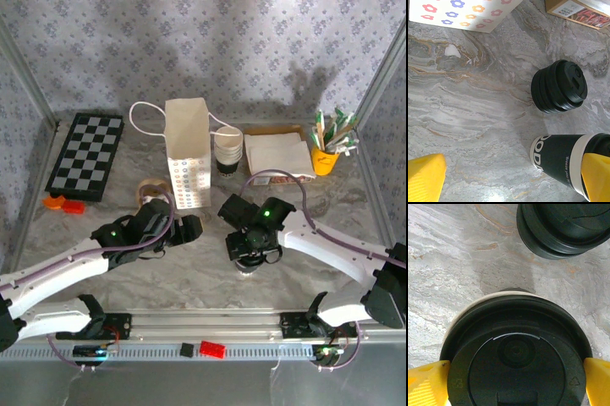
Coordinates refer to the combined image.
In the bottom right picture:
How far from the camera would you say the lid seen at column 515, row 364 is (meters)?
0.081 meters
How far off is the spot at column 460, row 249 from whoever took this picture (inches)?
7.5 inches
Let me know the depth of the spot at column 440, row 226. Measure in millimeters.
185 millimeters
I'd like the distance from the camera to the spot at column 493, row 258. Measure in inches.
7.6 inches
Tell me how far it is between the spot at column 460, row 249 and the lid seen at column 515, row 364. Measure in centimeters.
15.5 centimeters
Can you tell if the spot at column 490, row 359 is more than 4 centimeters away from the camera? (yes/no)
yes
